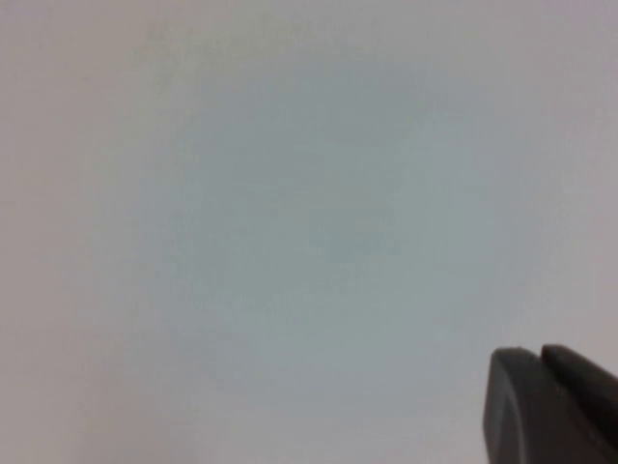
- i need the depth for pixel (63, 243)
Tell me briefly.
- From the lens, pixel (63, 243) is about 44.6 cm away.
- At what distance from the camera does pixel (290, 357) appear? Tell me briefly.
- From the lens, pixel (290, 357) is about 45.2 cm away.
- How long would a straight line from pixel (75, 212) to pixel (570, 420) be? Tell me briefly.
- The distance of pixel (75, 212) from pixel (570, 420) is about 41.8 cm.
